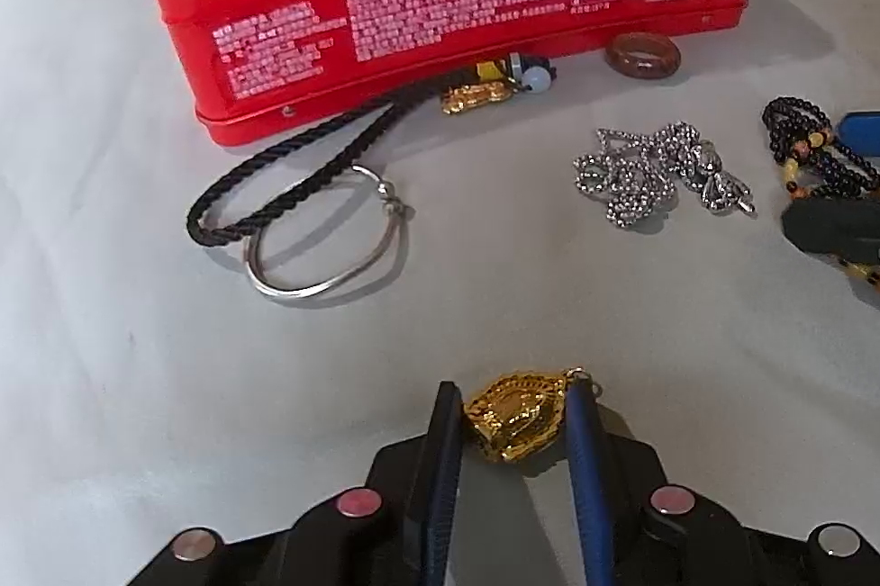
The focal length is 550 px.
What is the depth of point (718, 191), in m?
0.164
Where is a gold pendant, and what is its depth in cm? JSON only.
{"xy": [519, 419], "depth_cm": 11.7}
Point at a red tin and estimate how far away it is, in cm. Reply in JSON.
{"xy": [460, 4], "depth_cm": 17.3}
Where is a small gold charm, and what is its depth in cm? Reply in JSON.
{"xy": [474, 95], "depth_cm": 18.6}
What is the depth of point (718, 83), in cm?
20.1
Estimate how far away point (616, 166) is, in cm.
16.9
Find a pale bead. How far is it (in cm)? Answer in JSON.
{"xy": [539, 80], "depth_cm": 18.8}
